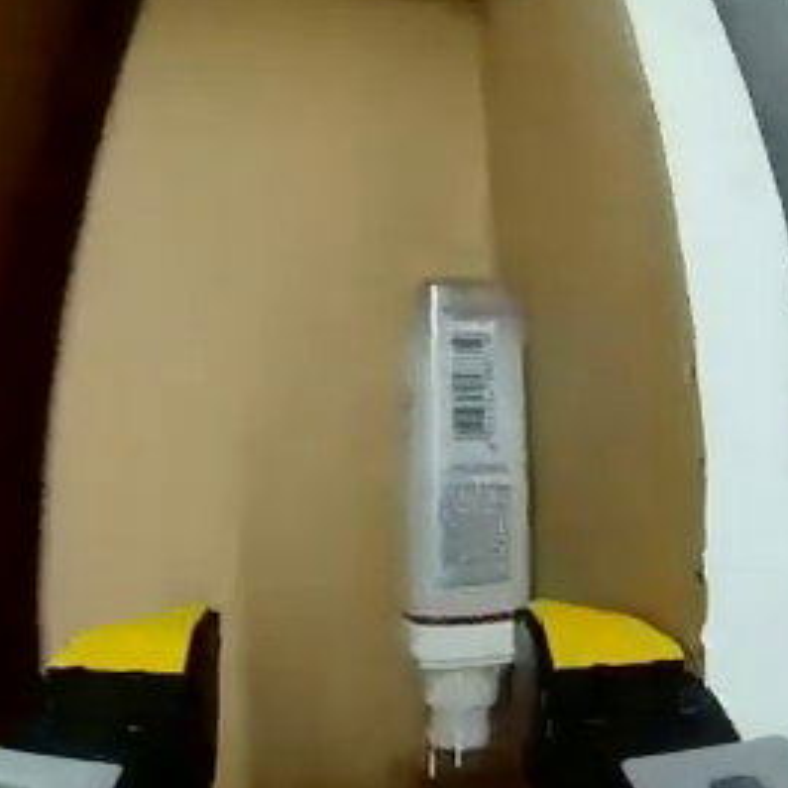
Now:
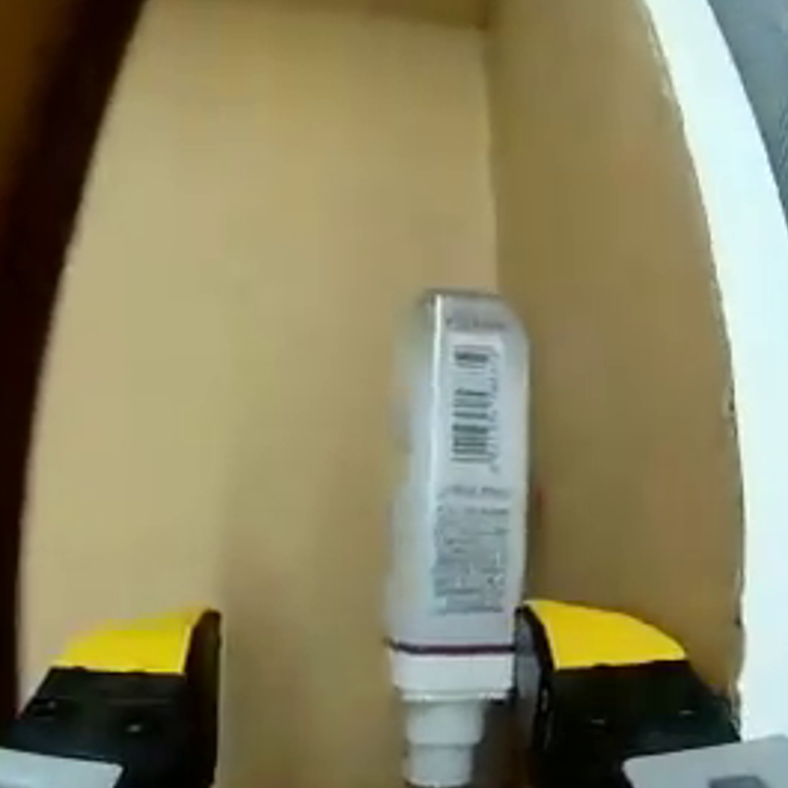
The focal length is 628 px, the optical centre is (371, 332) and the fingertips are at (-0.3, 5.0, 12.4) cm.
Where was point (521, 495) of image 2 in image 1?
[519, 470]
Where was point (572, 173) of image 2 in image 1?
[557, 158]
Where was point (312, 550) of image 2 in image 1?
[324, 526]
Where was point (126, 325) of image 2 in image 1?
[138, 318]
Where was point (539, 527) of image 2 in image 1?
[537, 499]
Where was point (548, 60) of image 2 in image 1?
[535, 48]
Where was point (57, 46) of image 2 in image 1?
[62, 42]
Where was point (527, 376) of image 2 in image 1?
[521, 357]
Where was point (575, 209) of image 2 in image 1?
[560, 193]
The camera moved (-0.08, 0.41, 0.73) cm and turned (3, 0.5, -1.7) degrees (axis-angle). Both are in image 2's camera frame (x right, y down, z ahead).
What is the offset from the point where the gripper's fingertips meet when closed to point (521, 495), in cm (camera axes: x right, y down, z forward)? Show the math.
In image 1: (519, 470)
Lens distortion: too large to triangulate
Depth: about 13.0 cm
Right of the camera: about 3.2 cm
Down from the camera: about 3.5 cm
From the fingertips = (right, down, depth) - fingertips = (3.2, 3.5, 13.0) - (-0.3, 5.0, 12.4) = (3.5, -1.5, 0.6) cm
Would closing now pinch that exact spot? maybe
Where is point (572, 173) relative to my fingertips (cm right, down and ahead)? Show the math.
In image 1: (557, 158)
Lens distortion: small
With the camera's turn undone = (557, 158) rotated by (-3, -0.5, 1.7) degrees = (553, 199)
Disparity in y = 199 - 173 = 26 px
Pixels from centre = 199 - 332 = -133 px
Depth = (focal length * move down - pixels from centre * move ahead) / disparity = (628 * 0.41 - (-133) * 0.73) / 26 = (257.48 - (-97.09)) / 26 = 354.57 / 26 = 13.6 cm
Right of the camera: about 4.6 cm
Down from the camera: about -3.6 cm
From the fingertips = (right, down, depth) - fingertips = (4.6, -3.6, 13.6) - (-0.3, 5.0, 12.4) = (4.9, -8.6, 1.2) cm
Would closing now pinch that exact spot? no
